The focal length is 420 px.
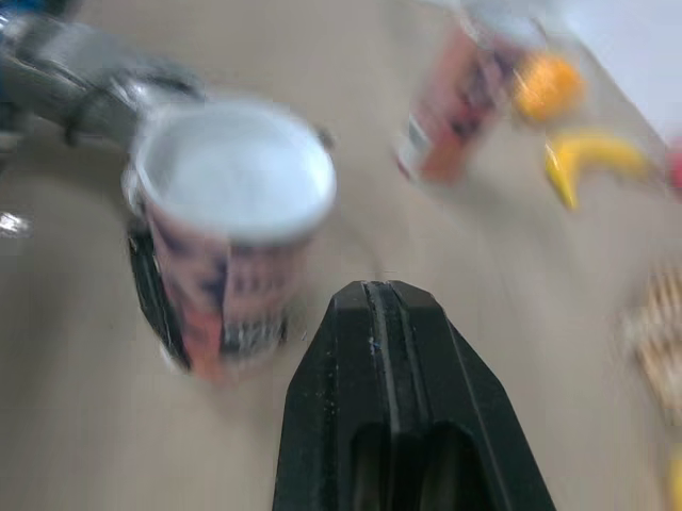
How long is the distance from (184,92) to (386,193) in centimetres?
17.7

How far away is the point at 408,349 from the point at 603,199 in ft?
1.60

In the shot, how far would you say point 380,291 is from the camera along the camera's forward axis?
0.264ft

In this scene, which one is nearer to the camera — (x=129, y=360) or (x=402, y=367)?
(x=402, y=367)

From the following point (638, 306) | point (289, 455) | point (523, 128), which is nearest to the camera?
point (289, 455)

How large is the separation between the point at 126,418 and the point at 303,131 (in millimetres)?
165

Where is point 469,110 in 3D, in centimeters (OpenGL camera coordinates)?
(9.9, 11.4, -32.3)

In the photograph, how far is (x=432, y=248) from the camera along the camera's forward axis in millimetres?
338

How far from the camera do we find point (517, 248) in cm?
37.0

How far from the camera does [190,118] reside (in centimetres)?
14.9

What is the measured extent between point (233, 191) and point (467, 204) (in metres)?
0.28

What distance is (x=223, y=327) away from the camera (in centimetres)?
17.8

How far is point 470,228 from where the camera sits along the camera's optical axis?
367 millimetres

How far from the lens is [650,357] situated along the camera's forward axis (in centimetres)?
31.0

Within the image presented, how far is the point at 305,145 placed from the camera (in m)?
0.16

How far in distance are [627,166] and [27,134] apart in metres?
0.61

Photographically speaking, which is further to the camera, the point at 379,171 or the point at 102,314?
the point at 379,171

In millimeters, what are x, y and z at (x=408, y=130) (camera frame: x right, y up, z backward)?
(59, 111, -369)

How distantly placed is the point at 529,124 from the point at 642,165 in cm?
15.4

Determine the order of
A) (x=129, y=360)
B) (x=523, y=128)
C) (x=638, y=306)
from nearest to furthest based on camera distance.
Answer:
(x=129, y=360)
(x=638, y=306)
(x=523, y=128)

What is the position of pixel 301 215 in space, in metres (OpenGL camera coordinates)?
(-0.014, 0.014, -0.144)

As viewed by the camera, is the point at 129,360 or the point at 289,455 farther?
the point at 129,360

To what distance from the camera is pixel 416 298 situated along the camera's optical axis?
7.9cm
